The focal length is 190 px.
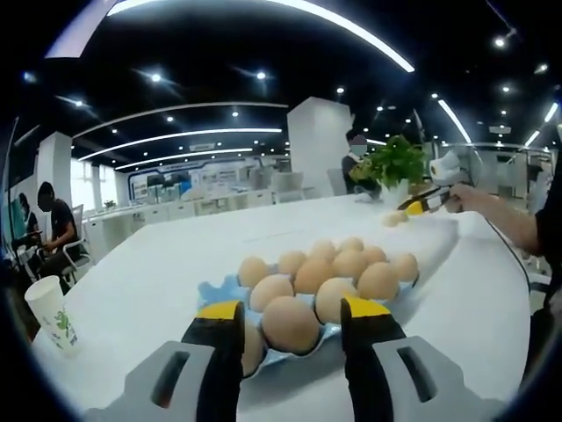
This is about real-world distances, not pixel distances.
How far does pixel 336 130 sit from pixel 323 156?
695mm

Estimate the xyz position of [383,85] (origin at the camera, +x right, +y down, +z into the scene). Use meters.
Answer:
(1.941, -2.629, 2.768)

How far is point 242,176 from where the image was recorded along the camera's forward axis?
5.28 m

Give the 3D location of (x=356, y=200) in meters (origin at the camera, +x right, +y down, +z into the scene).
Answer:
(0.388, -0.077, 1.005)

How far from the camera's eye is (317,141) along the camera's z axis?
129.71 inches

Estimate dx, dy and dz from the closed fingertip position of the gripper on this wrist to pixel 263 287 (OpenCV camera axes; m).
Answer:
(-0.020, 0.016, 0.035)

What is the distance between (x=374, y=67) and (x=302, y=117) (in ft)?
6.10

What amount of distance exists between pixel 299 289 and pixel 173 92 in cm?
403.8

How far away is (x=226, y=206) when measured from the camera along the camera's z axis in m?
2.89

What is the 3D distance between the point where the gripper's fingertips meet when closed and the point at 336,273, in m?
0.09

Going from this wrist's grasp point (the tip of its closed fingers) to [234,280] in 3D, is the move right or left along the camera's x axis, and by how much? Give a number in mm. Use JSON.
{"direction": "left", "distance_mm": 64}

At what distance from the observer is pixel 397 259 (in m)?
0.19

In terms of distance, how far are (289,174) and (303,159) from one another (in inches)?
35.82

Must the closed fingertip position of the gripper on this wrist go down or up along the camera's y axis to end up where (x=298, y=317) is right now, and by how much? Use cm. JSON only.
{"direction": "down", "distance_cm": 2.3}

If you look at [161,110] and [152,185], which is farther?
[152,185]

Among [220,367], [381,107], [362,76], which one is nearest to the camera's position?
[220,367]

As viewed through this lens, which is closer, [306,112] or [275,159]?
[306,112]

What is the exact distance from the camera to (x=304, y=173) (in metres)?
3.84

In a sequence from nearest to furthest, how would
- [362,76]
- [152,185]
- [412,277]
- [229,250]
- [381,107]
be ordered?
[412,277] → [229,250] → [362,76] → [381,107] → [152,185]

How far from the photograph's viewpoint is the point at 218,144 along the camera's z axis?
16.320 ft

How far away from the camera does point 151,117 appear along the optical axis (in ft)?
9.81

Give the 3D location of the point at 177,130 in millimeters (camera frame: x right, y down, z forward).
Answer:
(-2906, -2200, 3906)

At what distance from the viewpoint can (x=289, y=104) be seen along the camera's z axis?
3.75 meters

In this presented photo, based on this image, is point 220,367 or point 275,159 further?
point 275,159

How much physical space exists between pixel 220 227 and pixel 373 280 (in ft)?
1.98

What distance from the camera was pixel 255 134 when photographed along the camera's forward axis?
5128 millimetres

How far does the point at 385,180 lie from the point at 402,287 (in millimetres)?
730
